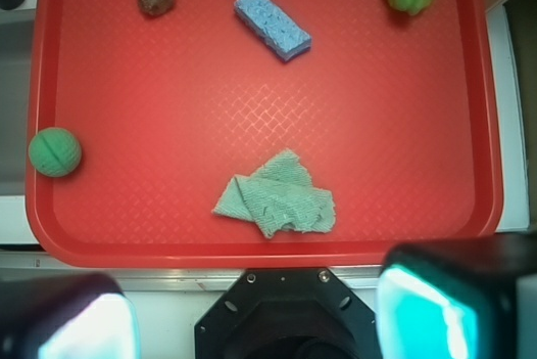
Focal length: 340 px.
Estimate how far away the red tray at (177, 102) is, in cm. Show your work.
True size ≈ 40.3 cm
Edge pixels: (31, 98), (493, 98)
Apparent size = 493 - 31 = 462 px
Depth = focal length * true size / apparent size = 340 * 40.3 / 462 = 29.7 cm
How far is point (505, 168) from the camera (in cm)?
30.0
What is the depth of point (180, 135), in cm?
29.1
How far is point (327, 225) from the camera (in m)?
0.278
